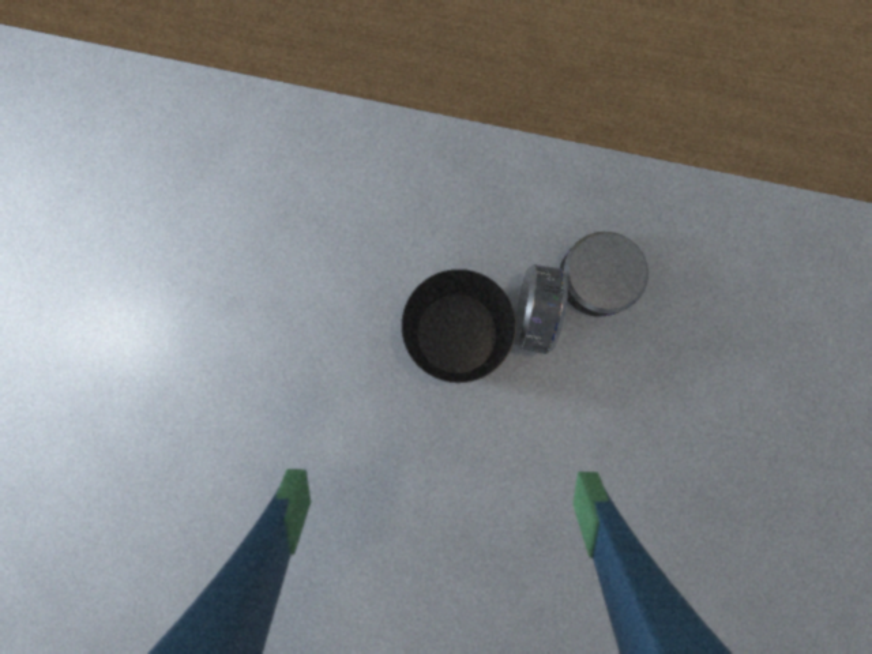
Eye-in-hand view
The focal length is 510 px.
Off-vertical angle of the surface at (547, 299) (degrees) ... 86°
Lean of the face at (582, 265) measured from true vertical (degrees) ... 90°
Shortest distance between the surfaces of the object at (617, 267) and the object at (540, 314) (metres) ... 0.005m
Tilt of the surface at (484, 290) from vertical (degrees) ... 9°
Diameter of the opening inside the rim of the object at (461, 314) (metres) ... 0.104m
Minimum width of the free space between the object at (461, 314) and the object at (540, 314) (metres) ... 0.006m
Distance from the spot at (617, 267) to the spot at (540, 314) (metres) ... 0.114m
